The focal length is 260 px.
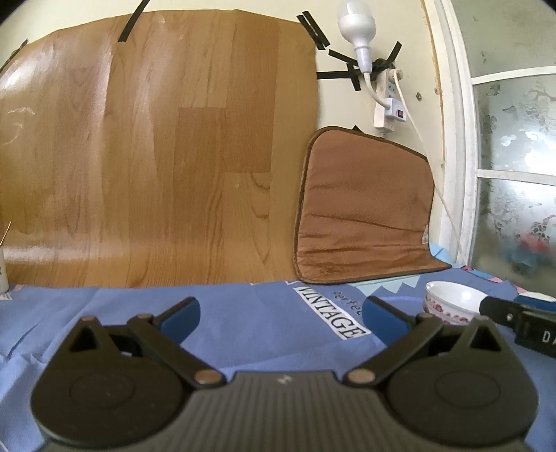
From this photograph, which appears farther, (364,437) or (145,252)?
(145,252)

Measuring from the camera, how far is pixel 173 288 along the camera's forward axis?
37.0 cm

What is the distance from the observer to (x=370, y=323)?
0.419 ft

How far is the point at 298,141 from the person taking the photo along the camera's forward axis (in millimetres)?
474

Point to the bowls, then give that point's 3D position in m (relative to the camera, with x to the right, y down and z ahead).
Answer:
[452, 306], at (0.153, 0.062, 0.194)

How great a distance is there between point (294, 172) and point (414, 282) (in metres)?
0.306

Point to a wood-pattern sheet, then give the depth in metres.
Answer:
[156,156], 0.404 metres

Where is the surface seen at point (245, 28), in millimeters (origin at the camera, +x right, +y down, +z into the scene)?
(-77, -419, 385)

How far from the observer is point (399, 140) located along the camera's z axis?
547mm

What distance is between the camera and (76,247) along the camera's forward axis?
379mm

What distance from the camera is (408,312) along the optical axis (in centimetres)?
29.5

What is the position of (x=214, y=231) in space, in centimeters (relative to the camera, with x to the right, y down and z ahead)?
(-12.8, -1.3, 46.5)

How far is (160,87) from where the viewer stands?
0.372m

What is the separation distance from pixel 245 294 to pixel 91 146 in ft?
1.289

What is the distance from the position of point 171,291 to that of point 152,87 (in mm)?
363

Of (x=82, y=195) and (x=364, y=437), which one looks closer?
(x=364, y=437)

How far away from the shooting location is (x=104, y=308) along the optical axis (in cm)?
27.9

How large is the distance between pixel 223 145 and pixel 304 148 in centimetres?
15.6

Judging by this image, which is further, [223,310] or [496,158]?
[496,158]
